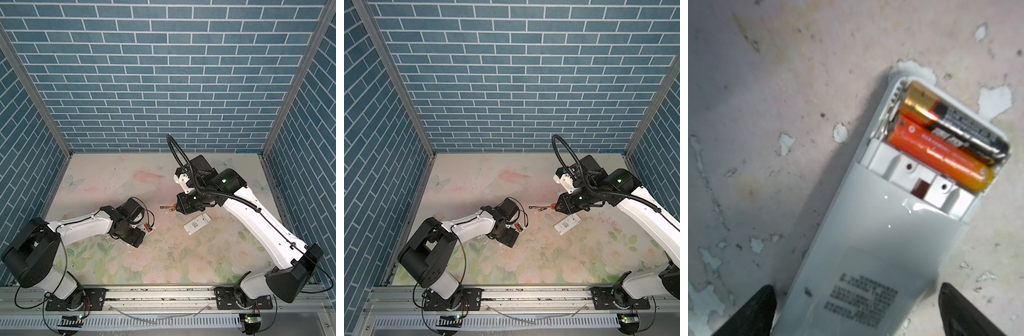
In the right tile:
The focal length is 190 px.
The lateral correction needed for the black battery located at 959,124 is to the right.
Aiming the tool tip at the orange battery located at 939,154 without moving forward requires 3 cm right and 7 cm up.
In the tool frame, the up-or-down offset from the tool line to the loaded remote located at 870,247 is 3 cm up.
